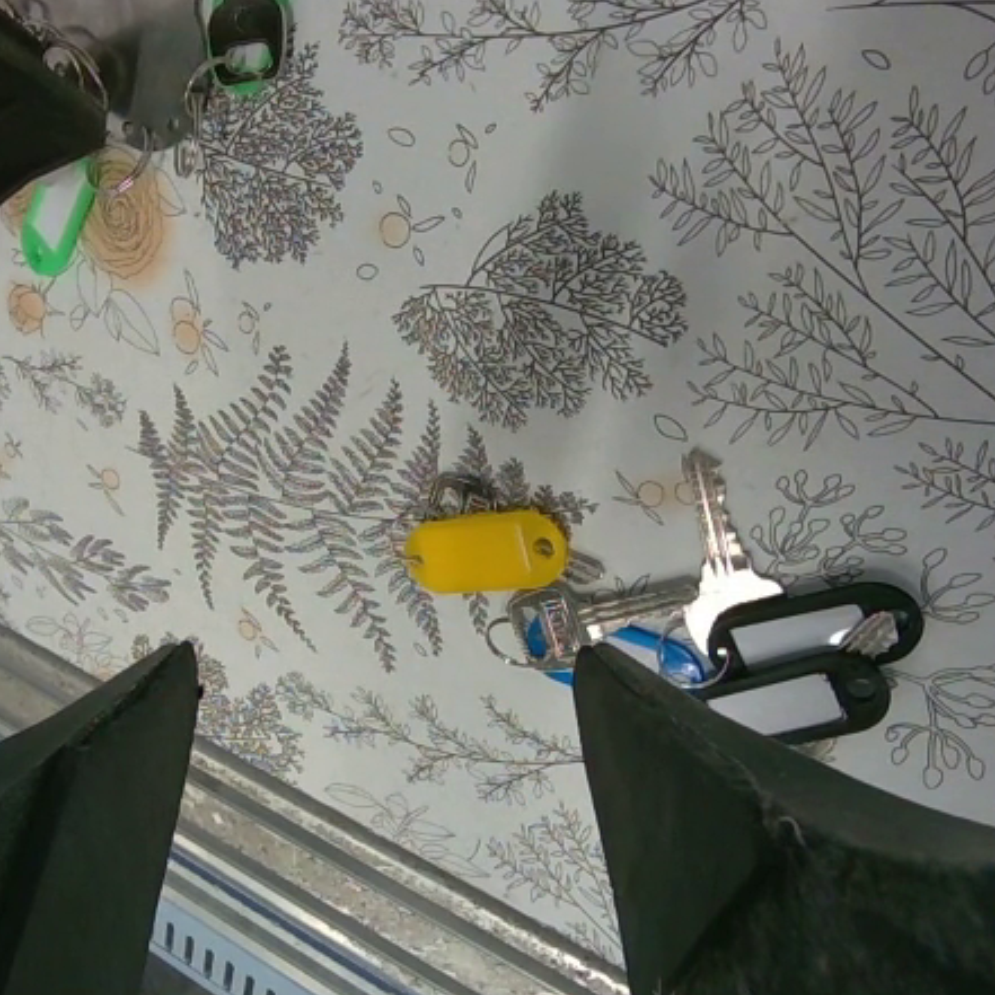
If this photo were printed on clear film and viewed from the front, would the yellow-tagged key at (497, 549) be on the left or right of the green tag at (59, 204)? right
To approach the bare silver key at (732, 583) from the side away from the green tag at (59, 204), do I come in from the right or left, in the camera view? right
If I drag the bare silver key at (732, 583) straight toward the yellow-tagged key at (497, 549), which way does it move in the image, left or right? left
